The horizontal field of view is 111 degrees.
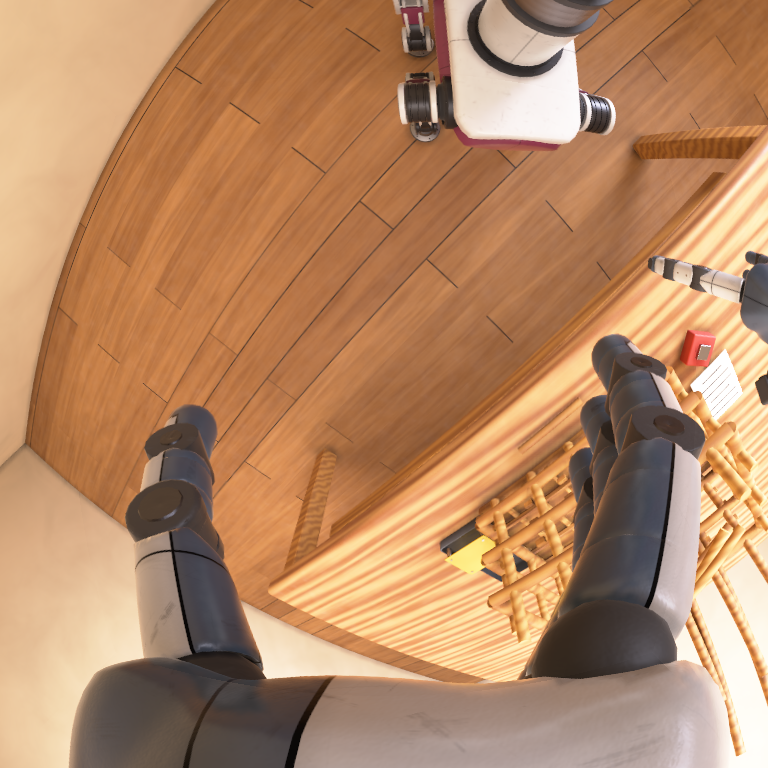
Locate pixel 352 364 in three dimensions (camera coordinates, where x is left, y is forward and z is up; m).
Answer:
(0.119, 1.496, 0.074)

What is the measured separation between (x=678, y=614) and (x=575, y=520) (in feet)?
0.284

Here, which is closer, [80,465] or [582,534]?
[582,534]

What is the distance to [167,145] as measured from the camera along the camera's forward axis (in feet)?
3.670

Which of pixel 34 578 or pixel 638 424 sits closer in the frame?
pixel 638 424

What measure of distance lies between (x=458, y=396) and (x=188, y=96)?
1.543 m

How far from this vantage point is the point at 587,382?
695mm

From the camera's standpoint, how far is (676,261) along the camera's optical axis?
29.5 centimetres

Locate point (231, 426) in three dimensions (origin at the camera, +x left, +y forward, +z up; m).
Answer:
(0.673, 1.660, -0.188)

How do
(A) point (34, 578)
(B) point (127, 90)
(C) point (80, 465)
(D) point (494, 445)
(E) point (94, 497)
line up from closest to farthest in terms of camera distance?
1. (D) point (494, 445)
2. (B) point (127, 90)
3. (A) point (34, 578)
4. (C) point (80, 465)
5. (E) point (94, 497)

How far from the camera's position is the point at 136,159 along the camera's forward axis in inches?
44.71

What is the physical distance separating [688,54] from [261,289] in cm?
194.0

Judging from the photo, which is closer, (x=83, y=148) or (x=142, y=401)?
(x=83, y=148)

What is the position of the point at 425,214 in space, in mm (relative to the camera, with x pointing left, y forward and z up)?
(-137, 1230, 561)

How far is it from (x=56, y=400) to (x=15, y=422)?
1.258 feet

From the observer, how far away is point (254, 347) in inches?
58.30

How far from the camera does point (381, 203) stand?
122.0 centimetres

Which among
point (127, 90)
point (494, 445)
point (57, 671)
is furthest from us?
point (57, 671)

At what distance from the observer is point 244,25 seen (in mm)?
913

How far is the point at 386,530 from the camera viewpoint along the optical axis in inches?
35.23

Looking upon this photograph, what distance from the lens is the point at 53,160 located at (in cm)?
84.6

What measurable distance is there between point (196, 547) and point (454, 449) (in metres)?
0.752

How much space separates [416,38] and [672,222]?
2.633 ft
